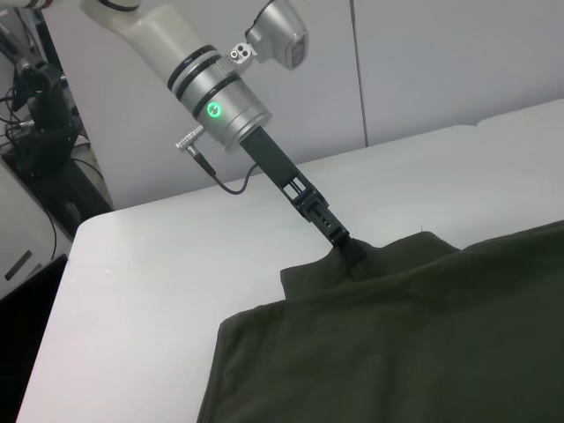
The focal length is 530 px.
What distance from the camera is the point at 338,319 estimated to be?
454 millimetres

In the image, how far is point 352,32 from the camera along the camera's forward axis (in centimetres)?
75.8

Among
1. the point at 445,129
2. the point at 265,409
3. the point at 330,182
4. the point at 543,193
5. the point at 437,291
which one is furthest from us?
the point at 445,129

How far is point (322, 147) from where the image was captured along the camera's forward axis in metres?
0.826

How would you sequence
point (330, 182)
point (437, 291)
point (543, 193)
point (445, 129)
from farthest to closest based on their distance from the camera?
point (445, 129) → point (330, 182) → point (543, 193) → point (437, 291)

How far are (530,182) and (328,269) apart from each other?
27.1cm

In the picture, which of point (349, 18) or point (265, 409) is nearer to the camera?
point (265, 409)

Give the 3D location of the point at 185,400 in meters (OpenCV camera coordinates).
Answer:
(-0.078, 0.145, 0.414)

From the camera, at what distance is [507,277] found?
46.5 centimetres

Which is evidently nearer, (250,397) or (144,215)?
(250,397)

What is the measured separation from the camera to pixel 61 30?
69.0 centimetres

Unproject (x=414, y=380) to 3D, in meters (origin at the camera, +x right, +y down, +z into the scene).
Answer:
(0.091, 0.120, 0.385)

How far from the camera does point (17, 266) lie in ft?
5.034

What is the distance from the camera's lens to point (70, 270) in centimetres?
63.5

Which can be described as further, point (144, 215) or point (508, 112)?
point (508, 112)

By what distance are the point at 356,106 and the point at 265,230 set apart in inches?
11.11

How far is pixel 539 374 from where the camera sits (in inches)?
14.59

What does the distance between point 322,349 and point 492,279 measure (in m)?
0.161

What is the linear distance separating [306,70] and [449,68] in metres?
0.221

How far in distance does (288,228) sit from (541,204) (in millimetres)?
276

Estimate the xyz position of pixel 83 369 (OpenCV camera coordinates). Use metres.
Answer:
(-0.177, 0.137, 0.469)

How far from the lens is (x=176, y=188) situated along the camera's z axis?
0.811 metres

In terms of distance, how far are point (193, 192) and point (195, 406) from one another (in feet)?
1.371
